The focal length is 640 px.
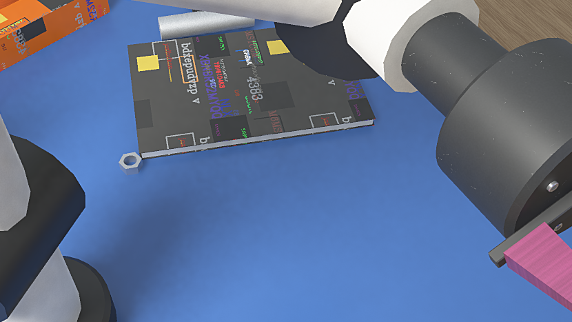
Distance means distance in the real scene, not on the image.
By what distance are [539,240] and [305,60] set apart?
17.7 centimetres

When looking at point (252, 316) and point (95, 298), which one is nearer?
point (95, 298)

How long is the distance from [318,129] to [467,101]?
0.387 meters

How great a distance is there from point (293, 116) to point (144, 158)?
15.7 cm

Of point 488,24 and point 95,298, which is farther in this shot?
point 488,24

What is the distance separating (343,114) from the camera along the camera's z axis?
2.193ft

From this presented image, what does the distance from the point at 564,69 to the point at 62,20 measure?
0.609 m

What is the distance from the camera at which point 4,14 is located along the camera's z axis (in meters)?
0.707

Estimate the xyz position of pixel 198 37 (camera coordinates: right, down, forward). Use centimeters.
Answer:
(-10.1, -14.2, 74.0)

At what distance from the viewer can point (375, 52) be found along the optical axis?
335 mm

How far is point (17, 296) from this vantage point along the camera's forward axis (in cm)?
37.8

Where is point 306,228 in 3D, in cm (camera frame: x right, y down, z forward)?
(1.9, 6.2, 58.7)

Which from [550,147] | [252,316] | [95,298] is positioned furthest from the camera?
[252,316]

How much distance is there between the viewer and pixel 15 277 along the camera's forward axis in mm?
369

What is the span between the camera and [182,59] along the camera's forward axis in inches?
28.13

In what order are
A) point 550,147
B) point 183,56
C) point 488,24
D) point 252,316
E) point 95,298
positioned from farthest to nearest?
point 488,24, point 183,56, point 252,316, point 95,298, point 550,147

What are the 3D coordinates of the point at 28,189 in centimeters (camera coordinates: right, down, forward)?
(-15.2, 1.7, 37.8)

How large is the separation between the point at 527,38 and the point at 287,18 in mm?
1806

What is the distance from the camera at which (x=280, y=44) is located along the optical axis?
73.7 cm

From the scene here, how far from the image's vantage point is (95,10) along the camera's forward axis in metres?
0.762

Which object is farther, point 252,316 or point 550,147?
point 252,316

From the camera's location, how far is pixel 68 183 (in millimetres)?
401

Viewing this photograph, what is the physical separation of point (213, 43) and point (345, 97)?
0.169 m
